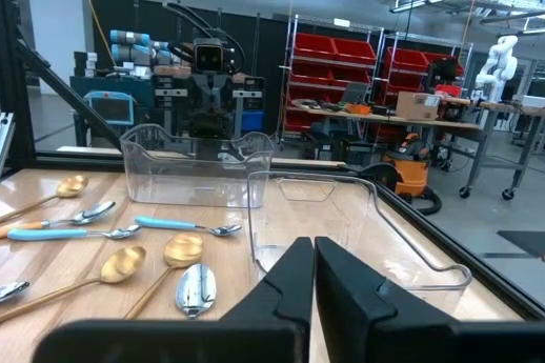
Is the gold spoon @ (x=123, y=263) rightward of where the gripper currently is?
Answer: no
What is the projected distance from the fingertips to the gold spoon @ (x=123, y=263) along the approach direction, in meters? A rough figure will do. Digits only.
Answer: 0.22
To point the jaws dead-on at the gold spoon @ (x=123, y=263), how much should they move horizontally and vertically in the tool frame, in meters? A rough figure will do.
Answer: left: 0.18, down: 0.15
